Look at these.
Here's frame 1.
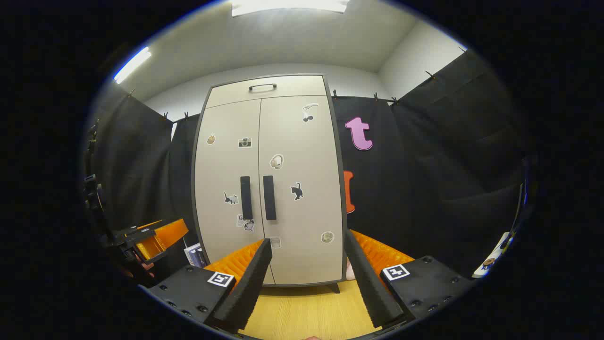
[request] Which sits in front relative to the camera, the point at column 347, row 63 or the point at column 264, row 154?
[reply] That's the point at column 264, row 154.
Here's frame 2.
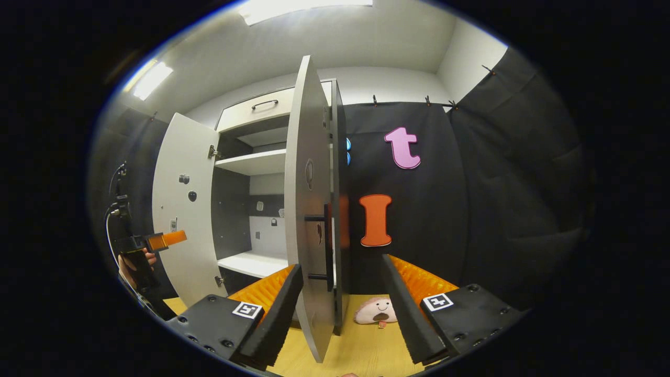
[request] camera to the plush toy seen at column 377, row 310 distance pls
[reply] Roughly 50.9 centimeters.
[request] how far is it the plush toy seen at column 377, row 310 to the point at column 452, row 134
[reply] Somewhere around 119.7 centimeters.
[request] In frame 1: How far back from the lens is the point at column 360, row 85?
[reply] It's 170.4 centimeters away.
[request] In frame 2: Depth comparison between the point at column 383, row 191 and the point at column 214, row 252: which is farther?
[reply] That would be the point at column 383, row 191.
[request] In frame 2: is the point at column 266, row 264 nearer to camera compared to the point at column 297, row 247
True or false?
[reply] false
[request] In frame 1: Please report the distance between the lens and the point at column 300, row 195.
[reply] That's 46.6 centimeters.
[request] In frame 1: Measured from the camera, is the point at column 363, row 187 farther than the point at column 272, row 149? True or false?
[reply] true
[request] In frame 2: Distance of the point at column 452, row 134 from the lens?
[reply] Its depth is about 85.0 centimeters.
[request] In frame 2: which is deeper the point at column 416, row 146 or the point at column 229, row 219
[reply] The farther one is the point at column 416, row 146.
